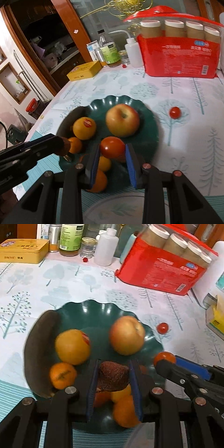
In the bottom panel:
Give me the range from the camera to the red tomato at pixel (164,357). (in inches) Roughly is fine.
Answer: 6 inches.
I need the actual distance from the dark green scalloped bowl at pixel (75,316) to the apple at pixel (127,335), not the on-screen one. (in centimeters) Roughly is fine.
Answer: 11 centimeters.
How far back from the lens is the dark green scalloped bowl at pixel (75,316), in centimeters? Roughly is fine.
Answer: 27 centimeters.
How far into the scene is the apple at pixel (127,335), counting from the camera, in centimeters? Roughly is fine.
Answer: 22 centimeters.
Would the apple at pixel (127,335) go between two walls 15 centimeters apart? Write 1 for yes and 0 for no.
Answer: 1
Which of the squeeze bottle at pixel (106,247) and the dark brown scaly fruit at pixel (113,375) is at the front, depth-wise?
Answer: The dark brown scaly fruit.
